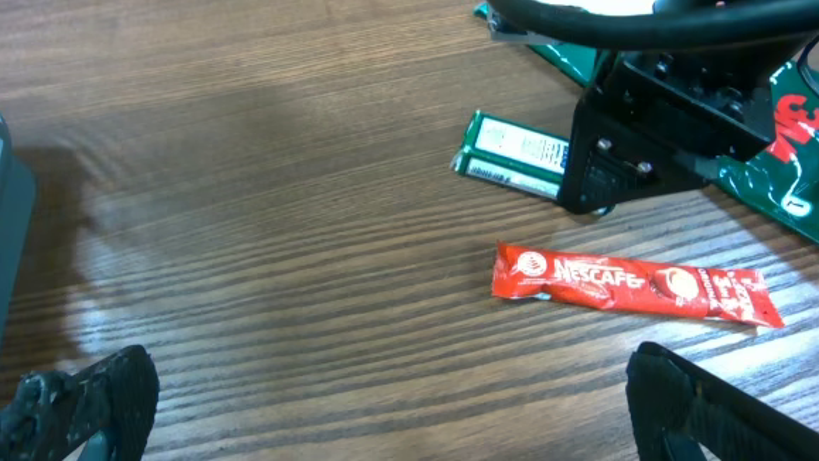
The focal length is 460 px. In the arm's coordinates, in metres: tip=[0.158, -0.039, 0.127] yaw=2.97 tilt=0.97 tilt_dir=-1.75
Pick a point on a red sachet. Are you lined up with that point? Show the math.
Red sachet: at (596, 282)
Where the gripper would land if lowered vertically: (386, 422)
Offset right in the image ≈ 0.111 m
Offset up in the image ≈ 0.069 m
Image right, in the arm's axes = (cos(yaw), sin(yaw)) = (cos(2.97), sin(2.97)) = (-0.985, 0.171)
Image up, in the arm's axes = (-sin(yaw), cos(yaw)) = (-0.171, -0.985)
Move = offset right · image right + offset up · image up = 0.111 · (-0.985, 0.171) + 0.069 · (-0.171, -0.985) = (-0.121, -0.049) m
New position = tip + move = (0.158, -0.039) + (-0.121, -0.049) = (0.037, -0.088) m
Distance to move = √((-0.121)² + (-0.049)²) = 0.131 m
Lined up (within 0.02 m)? 0.131 ≥ 0.02, so no
